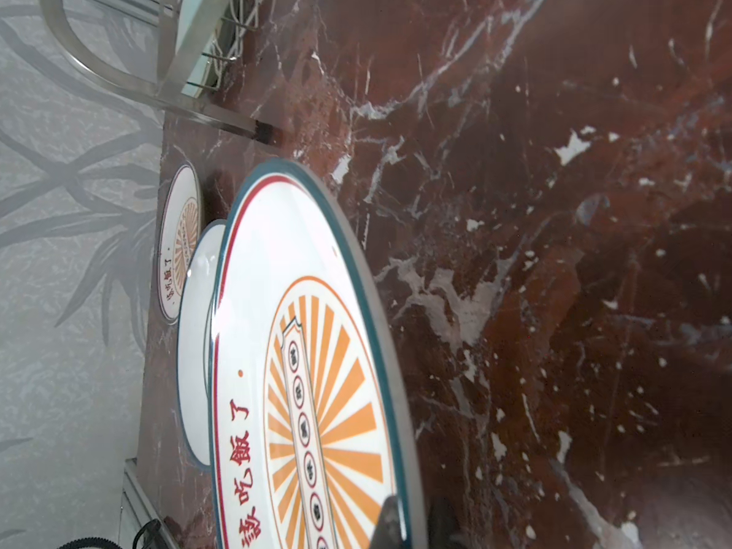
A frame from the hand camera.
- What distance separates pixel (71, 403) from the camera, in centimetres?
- Roughly 72 centimetres.
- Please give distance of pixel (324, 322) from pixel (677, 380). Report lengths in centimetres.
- Roughly 12 centimetres.
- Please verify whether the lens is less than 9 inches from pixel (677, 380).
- Yes.
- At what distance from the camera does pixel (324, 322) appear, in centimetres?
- Roughly 15 centimetres.
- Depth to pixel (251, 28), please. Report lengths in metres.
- Roughly 0.42 metres.
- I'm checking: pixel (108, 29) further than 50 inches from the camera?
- No.
